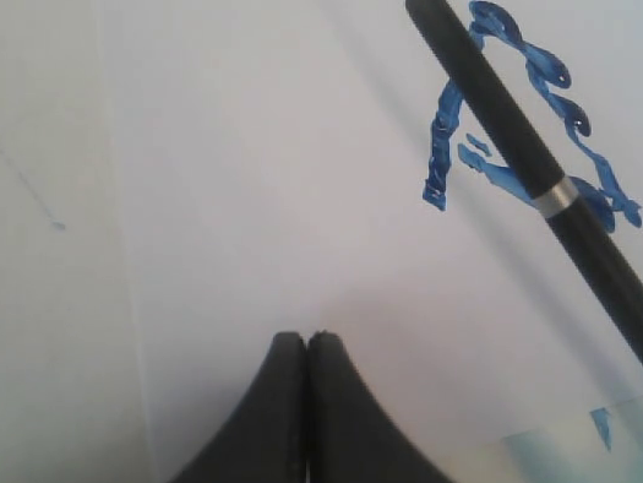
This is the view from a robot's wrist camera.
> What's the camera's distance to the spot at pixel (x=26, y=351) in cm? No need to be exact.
Somewhere near 11 cm.
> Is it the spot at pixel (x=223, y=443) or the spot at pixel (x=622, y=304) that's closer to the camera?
It's the spot at pixel (x=223, y=443).
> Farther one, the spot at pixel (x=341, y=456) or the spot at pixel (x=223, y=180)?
Looks like the spot at pixel (x=223, y=180).
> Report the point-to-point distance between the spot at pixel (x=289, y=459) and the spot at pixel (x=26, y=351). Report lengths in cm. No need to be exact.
Roughly 6 cm.
